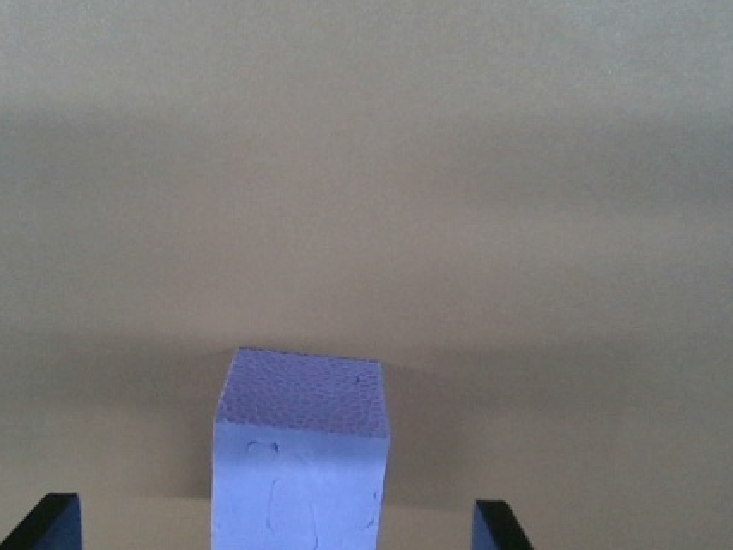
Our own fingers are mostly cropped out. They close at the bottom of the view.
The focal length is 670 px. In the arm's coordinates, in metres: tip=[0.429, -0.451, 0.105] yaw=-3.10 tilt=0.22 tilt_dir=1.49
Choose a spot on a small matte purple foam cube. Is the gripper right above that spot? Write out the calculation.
Small matte purple foam cube: at (301, 420)
Spot straight below the gripper: (294, 401)
Gap right in the image ≈ 0.003 m
Gap up in the image ≈ -0.003 m
Image right, in the arm's axes = (cos(yaw), sin(yaw)) = (cos(-3.10), sin(-3.10)) = (-0.999, -0.042)
Image up, in the arm's axes = (-sin(yaw), cos(yaw)) = (0.042, -0.999)
Move = gap right * image right + gap up * image up = 0.003 * (-0.999, -0.042) + (-0.003) * (0.042, -0.999) = (-0.003, 0.003) m
Goal = tip + move = (0.429, -0.451) + (-0.003, 0.003) = (0.426, -0.448) m
Length of the move = sqrt((-0.003)^2 + 0.003^2) = 0.004 m
Lined up (within 0.02 m)? 0.004 < 0.02, so yes
